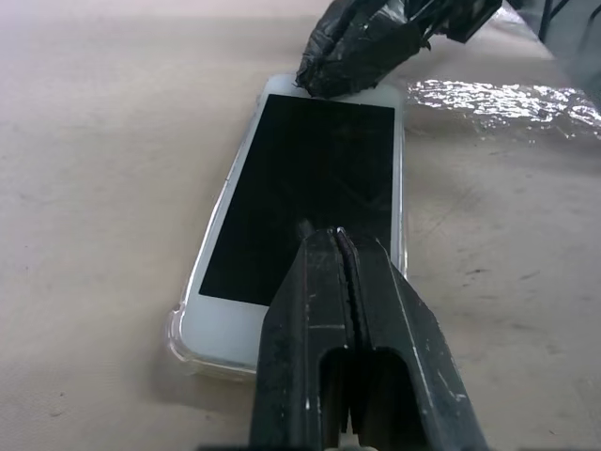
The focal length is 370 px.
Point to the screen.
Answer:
(315,178)

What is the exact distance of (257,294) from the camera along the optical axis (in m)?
0.102

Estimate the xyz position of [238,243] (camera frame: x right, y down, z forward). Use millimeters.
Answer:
(-19, 5, 112)

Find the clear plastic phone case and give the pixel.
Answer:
[177,331]

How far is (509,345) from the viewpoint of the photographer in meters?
0.098

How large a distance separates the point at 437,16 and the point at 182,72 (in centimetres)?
11.6

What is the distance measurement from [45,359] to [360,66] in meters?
0.139

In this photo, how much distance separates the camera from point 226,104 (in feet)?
0.534

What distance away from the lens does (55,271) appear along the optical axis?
0.109 m

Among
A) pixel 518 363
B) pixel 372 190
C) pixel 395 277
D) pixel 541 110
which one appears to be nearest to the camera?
pixel 395 277

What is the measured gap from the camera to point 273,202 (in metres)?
0.121

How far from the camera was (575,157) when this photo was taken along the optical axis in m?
0.147

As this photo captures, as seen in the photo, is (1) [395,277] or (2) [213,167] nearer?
(1) [395,277]

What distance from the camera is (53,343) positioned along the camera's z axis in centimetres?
9.6

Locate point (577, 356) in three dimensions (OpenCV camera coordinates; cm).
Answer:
(7.2, 3.4, 9.6)

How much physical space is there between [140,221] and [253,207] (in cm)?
3.8

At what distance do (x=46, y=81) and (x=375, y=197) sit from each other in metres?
0.163

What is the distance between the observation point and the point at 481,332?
0.100m

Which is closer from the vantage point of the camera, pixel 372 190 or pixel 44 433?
pixel 44 433
